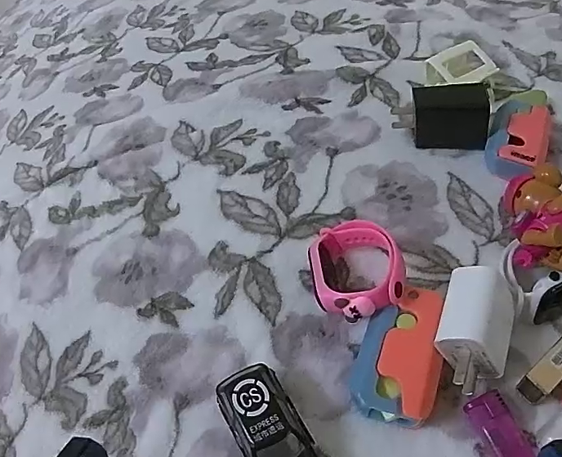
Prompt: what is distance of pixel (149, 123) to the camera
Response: about 40.3 centimetres

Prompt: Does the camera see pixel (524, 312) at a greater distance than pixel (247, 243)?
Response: nope

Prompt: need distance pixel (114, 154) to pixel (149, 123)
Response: about 3.8 centimetres

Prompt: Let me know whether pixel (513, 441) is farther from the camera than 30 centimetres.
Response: nope

